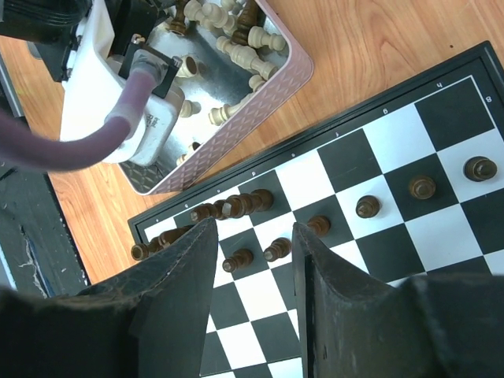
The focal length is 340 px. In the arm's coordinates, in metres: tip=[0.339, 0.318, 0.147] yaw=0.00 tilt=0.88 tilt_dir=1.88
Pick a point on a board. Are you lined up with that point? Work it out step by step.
Board: pixel (496, 226)
Spot straight below the gripper: (311, 204)
Error right in the image ≈ 0.118 m
Error up in the image ≈ -0.010 m
Image right, in the arm's axes = (cos(yaw), sin(yaw)) = (cos(0.00), sin(0.00)) = (1.000, 0.000)
Image up, in the arm's axes = (-sin(yaw), cos(yaw)) = (0.000, 1.000)
Move = error right × image right + error up × image up = 0.118 × (1.000, 0.000) + (-0.010) × (0.000, 1.000) = (0.118, -0.010) m
Target = tip + move = (0.339, 0.318) + (0.118, -0.010) = (0.457, 0.308) m
Distance to move = √(0.118² + (-0.010)²) = 0.118 m
Lined up (within 0.02 m)? 0.118 ≥ 0.02, so no
